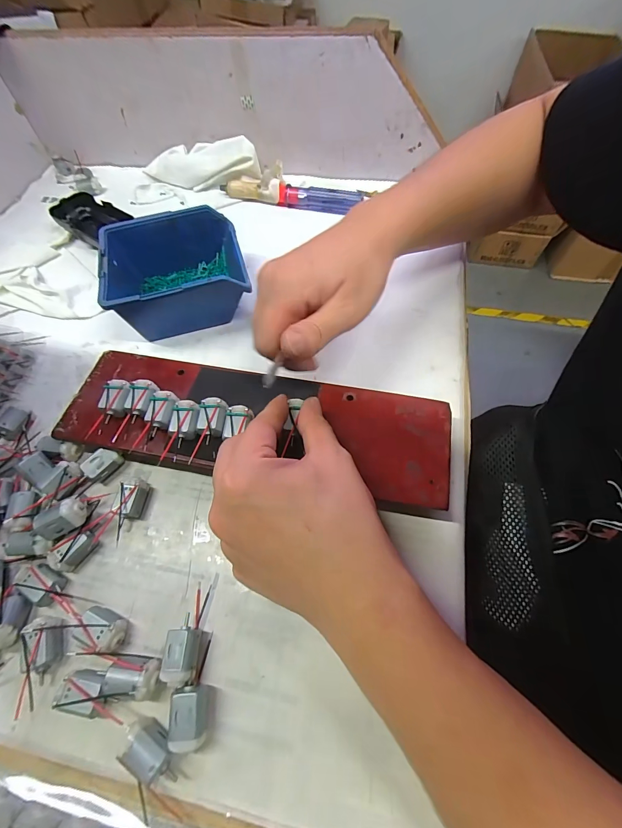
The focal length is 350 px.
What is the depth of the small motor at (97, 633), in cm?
21.4
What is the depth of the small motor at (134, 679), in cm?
20.1
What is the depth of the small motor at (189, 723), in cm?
19.2
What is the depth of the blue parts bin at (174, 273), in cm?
33.3
